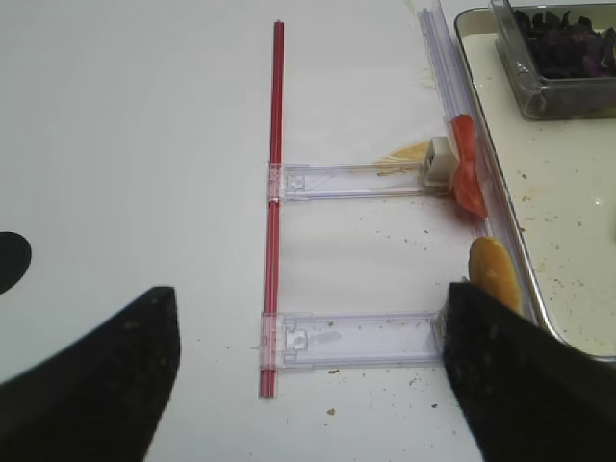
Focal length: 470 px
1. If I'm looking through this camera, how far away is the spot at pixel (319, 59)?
Its depth is about 499 mm.
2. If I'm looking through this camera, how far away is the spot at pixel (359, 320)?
Its depth is about 340 mm.
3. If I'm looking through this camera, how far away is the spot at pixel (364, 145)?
Its depth is about 431 mm.
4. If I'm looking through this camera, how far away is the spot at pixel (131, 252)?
Its depth is about 378 mm.
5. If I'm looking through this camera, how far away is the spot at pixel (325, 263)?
Its depth is about 367 mm.
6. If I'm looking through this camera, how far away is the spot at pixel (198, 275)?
Its depth is about 364 mm.
